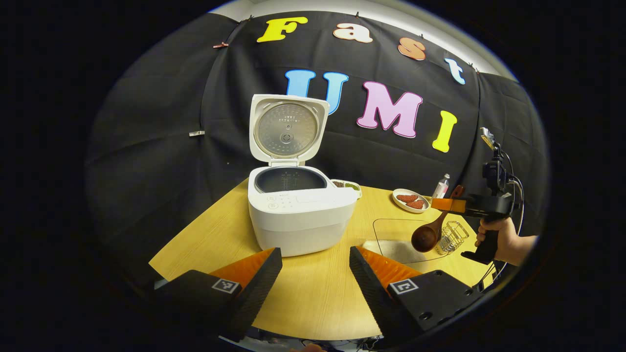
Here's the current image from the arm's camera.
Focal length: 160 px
In this photo, of the white rice cooker at x=301, y=215 and the surface at x=308, y=140, the one closer to the camera is the white rice cooker at x=301, y=215.
Looking at the surface at x=343, y=266 and the surface at x=333, y=116, the camera sits closer to the surface at x=343, y=266.
The distance from the camera to the surface at x=402, y=145 is 76.7 centimetres.
In this image, the depth of the surface at x=202, y=119 is roughly 69.3 centimetres.
The camera is separated from the surface at x=419, y=229 by 28.8 centimetres.
The depth of the surface at x=345, y=110 is 72.8 centimetres.
